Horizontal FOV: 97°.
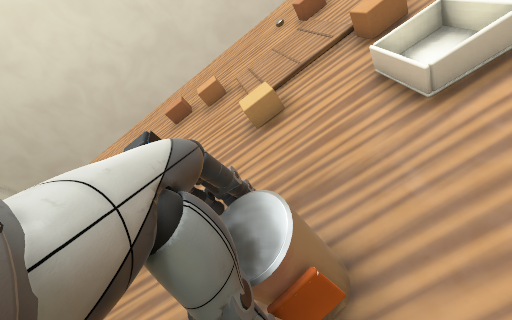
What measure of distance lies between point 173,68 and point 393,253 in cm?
313.2

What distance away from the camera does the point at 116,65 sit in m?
2.665

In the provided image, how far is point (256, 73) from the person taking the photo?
59.1 centimetres

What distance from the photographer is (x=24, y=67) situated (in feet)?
8.059

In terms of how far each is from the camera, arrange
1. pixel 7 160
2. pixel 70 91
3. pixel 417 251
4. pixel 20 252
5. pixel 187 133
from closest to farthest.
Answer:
pixel 20 252 → pixel 417 251 → pixel 187 133 → pixel 70 91 → pixel 7 160

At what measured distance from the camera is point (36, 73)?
2512 millimetres

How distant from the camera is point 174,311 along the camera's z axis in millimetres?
288

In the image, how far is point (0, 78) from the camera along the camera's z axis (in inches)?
96.65

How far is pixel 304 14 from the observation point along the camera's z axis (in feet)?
2.152

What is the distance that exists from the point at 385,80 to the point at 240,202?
302mm

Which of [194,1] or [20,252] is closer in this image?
[20,252]

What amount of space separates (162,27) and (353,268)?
308.6cm

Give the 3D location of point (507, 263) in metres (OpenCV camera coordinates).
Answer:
(0.175, 0.072, 0.158)

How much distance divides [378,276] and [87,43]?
3.305 meters

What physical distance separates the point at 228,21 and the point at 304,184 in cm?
297.4

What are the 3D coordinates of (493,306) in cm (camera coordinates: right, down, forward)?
(15.6, 9.6, 14.9)

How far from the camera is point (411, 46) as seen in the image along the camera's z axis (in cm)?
34.0

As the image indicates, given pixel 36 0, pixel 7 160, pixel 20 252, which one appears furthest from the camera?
pixel 7 160

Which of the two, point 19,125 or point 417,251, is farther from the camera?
point 19,125

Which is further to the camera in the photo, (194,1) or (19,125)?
(19,125)

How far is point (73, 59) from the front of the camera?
2529 mm

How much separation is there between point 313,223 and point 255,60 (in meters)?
0.590

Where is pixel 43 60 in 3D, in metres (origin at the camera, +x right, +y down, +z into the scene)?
(-2.308, -1.081, 2.466)
